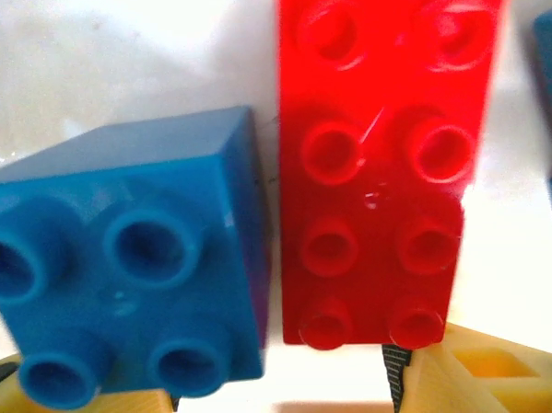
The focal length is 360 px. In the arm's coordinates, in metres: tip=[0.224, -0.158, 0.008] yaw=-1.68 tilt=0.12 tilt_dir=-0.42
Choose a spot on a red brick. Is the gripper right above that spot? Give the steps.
Red brick: pixel (373, 155)
Going straight down, the gripper lands at: (287, 327)
Gap right in the image ≈ 0.012 m
Gap up in the image ≈ 0.051 m
Image right, in the arm's axes = (cos(yaw), sin(yaw)) = (cos(-1.68), sin(-1.68)) = (-0.109, -0.994)
Image up, in the arm's axes = (-sin(yaw), cos(yaw)) = (0.994, -0.109)
Move = gap right * image right + gap up * image up = 0.012 * (-0.109, -0.994) + 0.051 * (0.994, -0.109) = (0.049, -0.017) m
Goal = tip + move = (0.224, -0.158) + (0.049, -0.017) = (0.273, -0.175) m
Distance to move = sqrt(0.049^2 + (-0.017)^2) = 0.052 m
Lined up (within 0.02 m)? 0.052 >= 0.02, so no
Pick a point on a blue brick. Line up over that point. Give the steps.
Blue brick: pixel (125, 266)
Going straight down, the gripper lands at: (287, 327)
Gap right in the image ≈ -0.019 m
Gap up in the image ≈ 0.043 m
Image right, in the arm's axes = (cos(yaw), sin(yaw)) = (cos(-1.68), sin(-1.68)) = (-0.109, -0.994)
Image up, in the arm's axes = (-sin(yaw), cos(yaw)) = (0.994, -0.109)
Move = gap right * image right + gap up * image up = -0.019 * (-0.109, -0.994) + 0.043 * (0.994, -0.109) = (0.045, 0.014) m
Goal = tip + move = (0.224, -0.158) + (0.045, 0.014) = (0.269, -0.144) m
Distance to move = sqrt(0.045^2 + 0.014^2) = 0.047 m
Lined up before moving (within 0.02 m)? 0.047 >= 0.02, so no
